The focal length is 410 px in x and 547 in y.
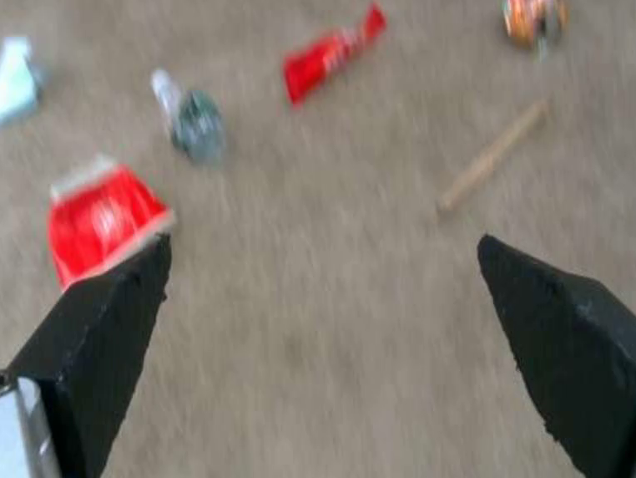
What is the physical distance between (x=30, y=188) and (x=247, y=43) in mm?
401

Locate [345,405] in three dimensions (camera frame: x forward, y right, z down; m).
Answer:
(0.434, 0.029, 0.137)

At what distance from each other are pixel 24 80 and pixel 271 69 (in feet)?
1.399

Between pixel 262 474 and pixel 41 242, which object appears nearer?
pixel 262 474

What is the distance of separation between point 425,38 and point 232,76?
339mm

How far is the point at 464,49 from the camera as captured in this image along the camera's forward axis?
2.292ft

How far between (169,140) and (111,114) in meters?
0.124

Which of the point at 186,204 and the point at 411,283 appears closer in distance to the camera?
the point at 411,283

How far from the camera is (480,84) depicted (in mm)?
659

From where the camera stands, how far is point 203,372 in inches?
17.82

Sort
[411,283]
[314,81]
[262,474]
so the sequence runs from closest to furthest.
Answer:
[262,474] → [411,283] → [314,81]

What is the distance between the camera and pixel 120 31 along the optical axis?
0.761 metres

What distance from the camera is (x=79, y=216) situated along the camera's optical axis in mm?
497

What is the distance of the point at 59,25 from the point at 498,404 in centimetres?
91.5

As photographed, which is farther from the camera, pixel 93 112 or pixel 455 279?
pixel 93 112

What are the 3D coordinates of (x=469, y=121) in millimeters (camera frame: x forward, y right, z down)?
(622, 228, -132)

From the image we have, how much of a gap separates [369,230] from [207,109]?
0.268 metres

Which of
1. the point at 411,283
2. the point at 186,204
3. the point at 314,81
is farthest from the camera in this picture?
the point at 314,81

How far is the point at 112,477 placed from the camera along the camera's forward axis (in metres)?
0.401

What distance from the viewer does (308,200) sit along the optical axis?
1.841 feet

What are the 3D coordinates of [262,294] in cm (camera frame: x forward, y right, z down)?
(49.7, -7.0, 5.2)

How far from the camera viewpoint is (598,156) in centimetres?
58.5

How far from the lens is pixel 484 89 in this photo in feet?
2.142
